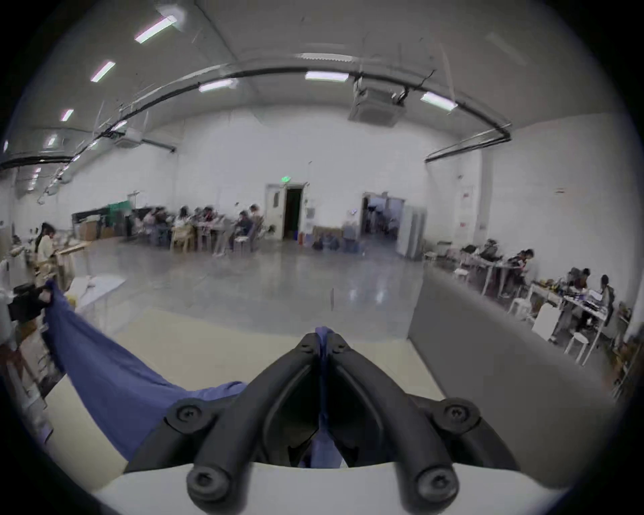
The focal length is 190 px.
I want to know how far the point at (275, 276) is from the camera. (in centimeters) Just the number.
407.8
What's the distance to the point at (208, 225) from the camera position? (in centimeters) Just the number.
486.1
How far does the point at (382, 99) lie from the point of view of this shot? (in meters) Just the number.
2.751
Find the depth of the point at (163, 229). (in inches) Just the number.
178.3
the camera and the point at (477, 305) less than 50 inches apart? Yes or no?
yes
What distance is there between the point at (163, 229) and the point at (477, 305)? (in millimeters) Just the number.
6849
